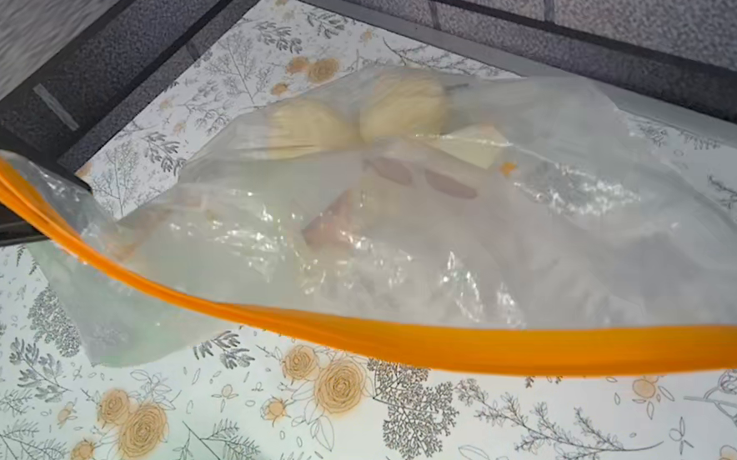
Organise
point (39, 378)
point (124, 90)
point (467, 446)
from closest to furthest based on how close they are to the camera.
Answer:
point (467, 446)
point (39, 378)
point (124, 90)

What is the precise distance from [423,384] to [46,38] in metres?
0.58

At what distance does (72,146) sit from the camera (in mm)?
724

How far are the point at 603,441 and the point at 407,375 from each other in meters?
0.14

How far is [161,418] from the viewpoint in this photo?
45.8 cm

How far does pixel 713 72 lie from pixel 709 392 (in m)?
0.26

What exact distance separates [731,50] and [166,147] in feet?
1.86

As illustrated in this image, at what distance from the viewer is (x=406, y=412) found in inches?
16.05

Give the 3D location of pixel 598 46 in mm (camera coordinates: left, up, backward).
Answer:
(-218, 163, -534)

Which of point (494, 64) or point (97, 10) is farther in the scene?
point (97, 10)

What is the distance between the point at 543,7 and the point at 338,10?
0.953ft

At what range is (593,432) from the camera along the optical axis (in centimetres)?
36.9

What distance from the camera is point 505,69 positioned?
1.893ft

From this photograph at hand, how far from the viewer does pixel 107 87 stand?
726 millimetres

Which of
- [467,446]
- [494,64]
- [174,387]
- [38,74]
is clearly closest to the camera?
[467,446]

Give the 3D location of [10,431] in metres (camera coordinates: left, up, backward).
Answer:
(0.319, -0.166, -0.493)

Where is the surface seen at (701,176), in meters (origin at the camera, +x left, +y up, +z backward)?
(-0.261, 0.040, -0.446)

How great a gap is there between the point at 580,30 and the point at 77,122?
611mm

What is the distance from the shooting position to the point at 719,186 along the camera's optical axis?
1.437 feet

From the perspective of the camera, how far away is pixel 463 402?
1.315 feet

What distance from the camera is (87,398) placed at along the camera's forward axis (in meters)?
0.49

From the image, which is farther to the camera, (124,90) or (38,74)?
(124,90)
